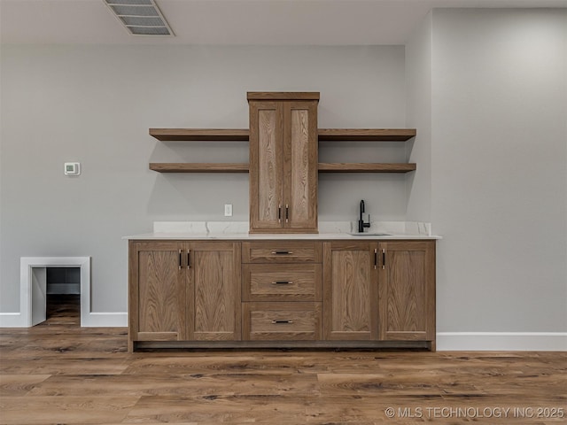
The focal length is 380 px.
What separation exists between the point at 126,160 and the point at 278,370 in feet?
7.68

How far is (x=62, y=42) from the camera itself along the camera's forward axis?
3.51 m

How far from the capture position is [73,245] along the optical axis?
11.7 ft

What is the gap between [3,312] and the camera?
3.54m

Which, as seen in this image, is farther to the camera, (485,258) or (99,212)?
(99,212)

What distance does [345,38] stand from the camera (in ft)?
11.3

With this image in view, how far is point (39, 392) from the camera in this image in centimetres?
223

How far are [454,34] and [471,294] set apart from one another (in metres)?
2.03

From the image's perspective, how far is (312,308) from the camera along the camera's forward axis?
2.90m

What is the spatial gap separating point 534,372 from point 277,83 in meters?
3.02

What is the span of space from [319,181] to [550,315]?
6.97 ft

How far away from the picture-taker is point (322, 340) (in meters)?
2.90

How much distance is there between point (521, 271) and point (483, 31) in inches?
74.0

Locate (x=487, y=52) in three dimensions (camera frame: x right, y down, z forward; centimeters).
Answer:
(158, -124, 295)

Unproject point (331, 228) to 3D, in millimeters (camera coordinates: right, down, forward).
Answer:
(452, 153, 3568)

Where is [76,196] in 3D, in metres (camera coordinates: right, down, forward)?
(-1.94, -0.15, 3.57)

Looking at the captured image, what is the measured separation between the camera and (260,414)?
1984 mm

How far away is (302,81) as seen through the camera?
3.57 m

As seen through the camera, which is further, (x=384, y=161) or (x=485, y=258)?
(x=384, y=161)

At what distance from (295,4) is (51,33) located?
2170mm
